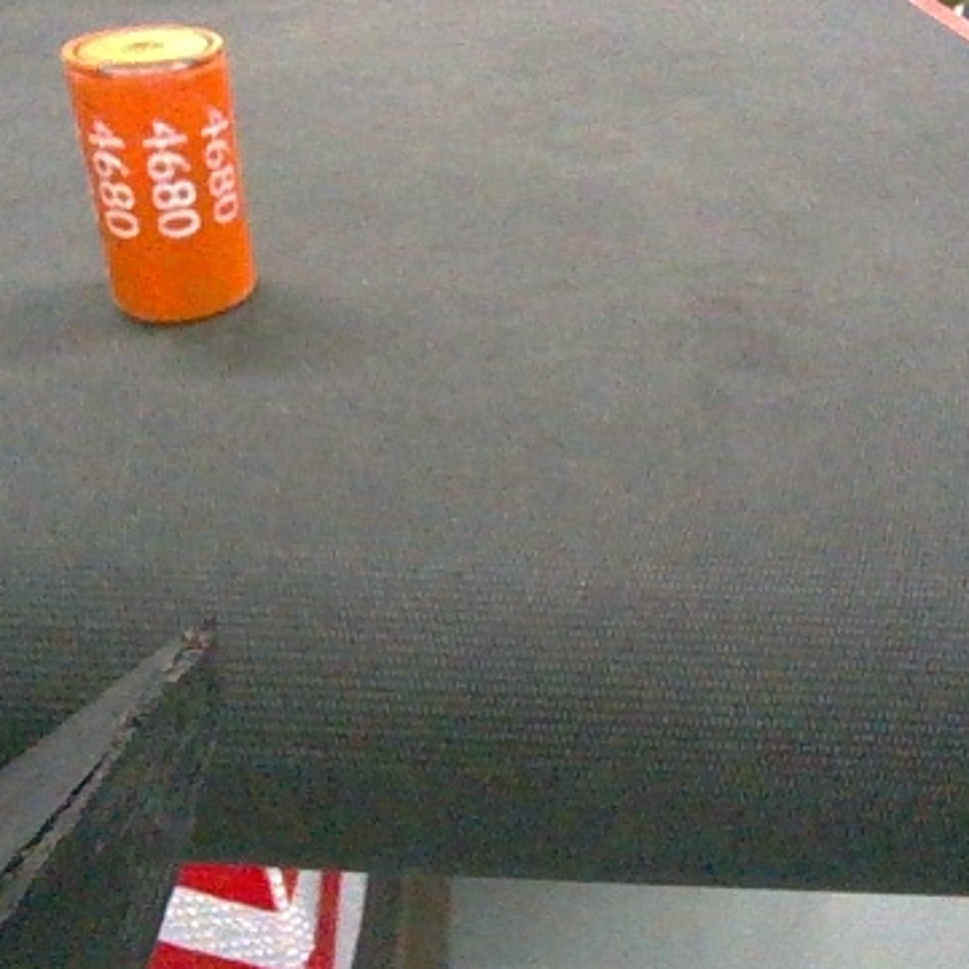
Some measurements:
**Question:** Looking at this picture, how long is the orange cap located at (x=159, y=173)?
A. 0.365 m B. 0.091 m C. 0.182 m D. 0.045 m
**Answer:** B.

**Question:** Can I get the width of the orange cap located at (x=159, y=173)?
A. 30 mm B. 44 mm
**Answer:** B.

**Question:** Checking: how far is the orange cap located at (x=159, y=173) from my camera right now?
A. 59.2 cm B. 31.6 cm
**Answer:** B.

